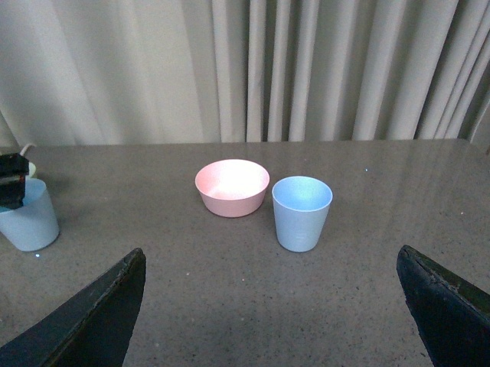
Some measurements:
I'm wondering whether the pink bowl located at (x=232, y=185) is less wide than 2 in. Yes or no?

No.

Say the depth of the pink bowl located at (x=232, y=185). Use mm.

Approx. 553 mm.

